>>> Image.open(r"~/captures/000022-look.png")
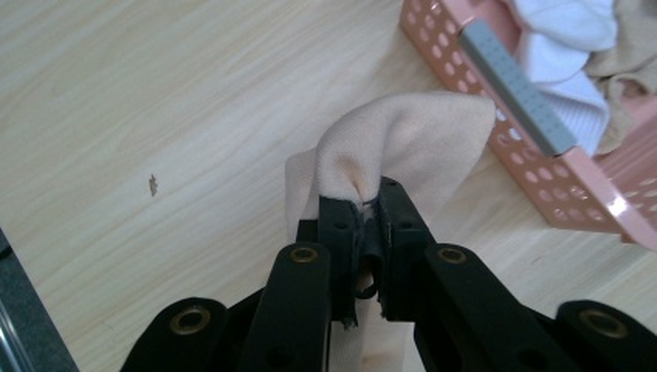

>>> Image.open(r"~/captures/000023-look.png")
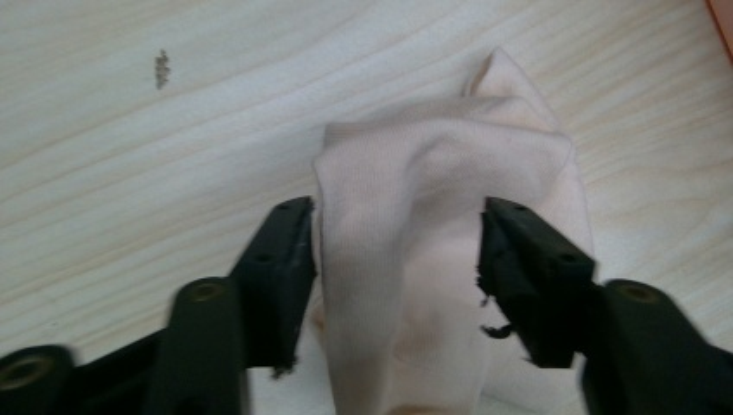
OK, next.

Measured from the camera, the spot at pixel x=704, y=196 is 15.8 centimetres away.
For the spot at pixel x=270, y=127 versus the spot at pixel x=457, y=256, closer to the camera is the spot at pixel x=457, y=256.
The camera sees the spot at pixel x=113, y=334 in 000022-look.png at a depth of 23.8 centimetres.
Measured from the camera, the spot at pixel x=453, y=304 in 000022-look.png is 5.9 centimetres away.
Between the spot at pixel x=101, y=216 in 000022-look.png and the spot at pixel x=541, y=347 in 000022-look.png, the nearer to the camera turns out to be the spot at pixel x=541, y=347 in 000022-look.png.
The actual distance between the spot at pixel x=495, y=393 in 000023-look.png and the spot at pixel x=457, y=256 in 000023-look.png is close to 6.8 centimetres.
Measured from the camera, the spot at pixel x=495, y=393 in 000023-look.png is 15.4 centimetres away.
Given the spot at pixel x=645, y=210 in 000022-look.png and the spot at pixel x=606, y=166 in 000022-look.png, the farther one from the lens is the spot at pixel x=606, y=166 in 000022-look.png.
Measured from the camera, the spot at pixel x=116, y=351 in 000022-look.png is 23.6 centimetres away.
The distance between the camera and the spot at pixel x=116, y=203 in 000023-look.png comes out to 15.4 centimetres.
